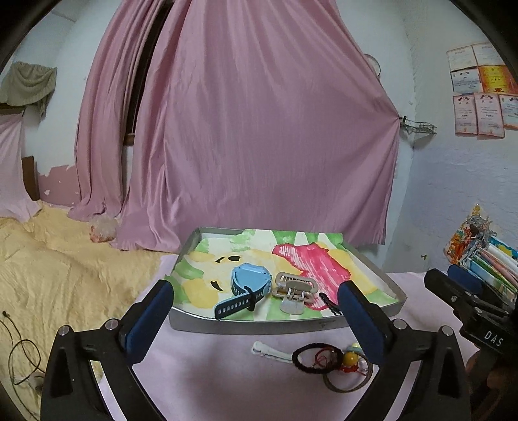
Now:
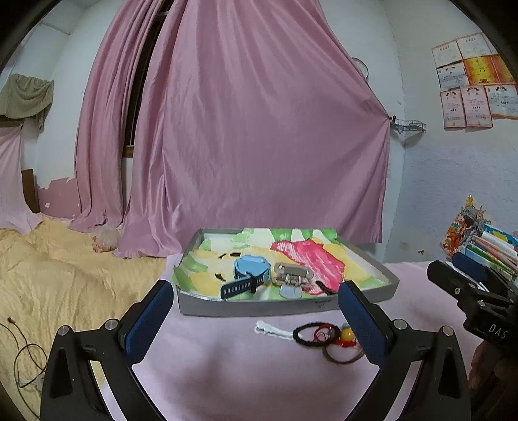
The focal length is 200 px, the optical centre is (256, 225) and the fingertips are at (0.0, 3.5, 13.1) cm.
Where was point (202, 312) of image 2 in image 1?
[195, 329]
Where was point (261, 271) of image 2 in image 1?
[261, 285]
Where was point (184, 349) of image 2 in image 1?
[176, 365]
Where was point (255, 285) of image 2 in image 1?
[254, 301]
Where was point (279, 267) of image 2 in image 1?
[281, 278]
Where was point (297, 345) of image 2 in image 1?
[296, 370]
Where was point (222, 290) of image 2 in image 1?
[216, 309]
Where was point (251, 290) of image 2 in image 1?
[249, 306]
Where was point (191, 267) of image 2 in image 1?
[185, 274]
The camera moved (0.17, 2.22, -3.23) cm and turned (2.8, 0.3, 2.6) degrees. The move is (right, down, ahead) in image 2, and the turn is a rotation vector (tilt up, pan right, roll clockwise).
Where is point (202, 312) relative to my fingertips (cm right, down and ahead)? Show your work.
Same point in image 1: (195, 329)
Lens distortion: too large to triangulate
Depth ≈ 21.8 cm
Right of the camera ≈ -6.5 cm
Down from the camera ≈ 10.5 cm
From the fingertips = (right, down, depth) − fingertips = (-6.5, 10.5, 21.8) − (0.0, 3.5, 13.1) = (-6.5, 7.0, 8.7) cm
Would the fingertips close on that exact spot? no
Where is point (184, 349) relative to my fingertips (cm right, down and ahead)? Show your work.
Same point in image 1: (176, 365)
Lens distortion: too large to triangulate
Depth ≈ 16.9 cm
Right of the camera ≈ -7.4 cm
Down from the camera ≈ 12.9 cm
From the fingertips = (right, down, depth) − fingertips = (-7.4, 12.9, 16.9) − (0.0, 3.5, 13.1) = (-7.4, 9.4, 3.8) cm
Would the fingertips close on that exact spot? no
